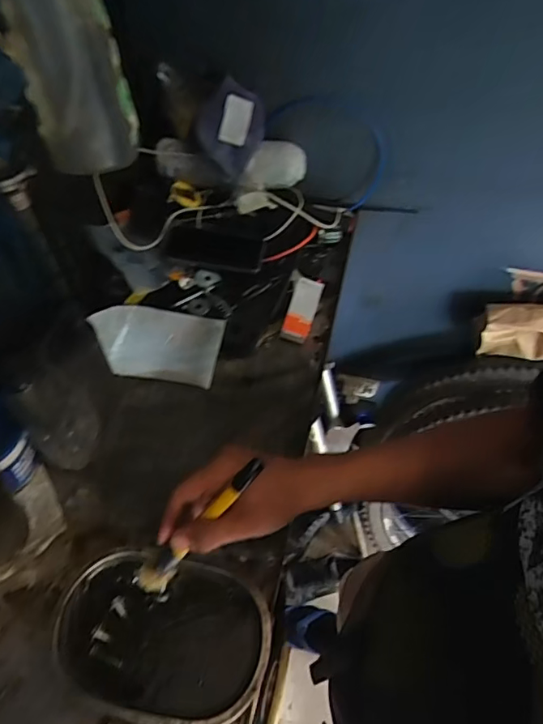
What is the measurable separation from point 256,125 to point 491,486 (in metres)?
0.695

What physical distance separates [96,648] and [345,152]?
2.598 ft

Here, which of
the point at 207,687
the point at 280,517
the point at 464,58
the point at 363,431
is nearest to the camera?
the point at 280,517

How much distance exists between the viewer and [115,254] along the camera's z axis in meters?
0.755

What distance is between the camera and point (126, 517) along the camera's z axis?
622mm

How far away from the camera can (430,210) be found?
94.5 centimetres

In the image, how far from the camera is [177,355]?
2.399 feet

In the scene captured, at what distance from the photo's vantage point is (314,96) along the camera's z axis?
2.693 ft

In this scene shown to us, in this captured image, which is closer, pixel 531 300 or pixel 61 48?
pixel 61 48

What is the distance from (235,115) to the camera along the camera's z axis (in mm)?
837

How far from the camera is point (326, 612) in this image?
1.312m

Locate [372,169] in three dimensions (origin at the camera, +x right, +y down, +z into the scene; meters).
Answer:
(0.177, -0.339, 0.900)

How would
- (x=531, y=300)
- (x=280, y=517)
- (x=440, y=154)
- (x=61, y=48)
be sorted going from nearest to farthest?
(x=61, y=48)
(x=280, y=517)
(x=440, y=154)
(x=531, y=300)

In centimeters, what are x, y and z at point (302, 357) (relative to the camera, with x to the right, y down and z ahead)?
(4.6, -0.7, 76.2)

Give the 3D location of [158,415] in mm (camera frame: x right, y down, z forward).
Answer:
(-152, 71, 686)

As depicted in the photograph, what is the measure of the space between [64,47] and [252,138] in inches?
24.14

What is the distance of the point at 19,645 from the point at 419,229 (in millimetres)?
899

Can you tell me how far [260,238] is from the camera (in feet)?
2.723

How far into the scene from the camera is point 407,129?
809 millimetres

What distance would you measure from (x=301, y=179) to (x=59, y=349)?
52.6cm

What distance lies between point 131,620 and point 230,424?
252 millimetres

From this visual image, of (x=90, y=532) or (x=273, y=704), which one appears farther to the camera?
(x=273, y=704)

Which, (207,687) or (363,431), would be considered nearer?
(207,687)
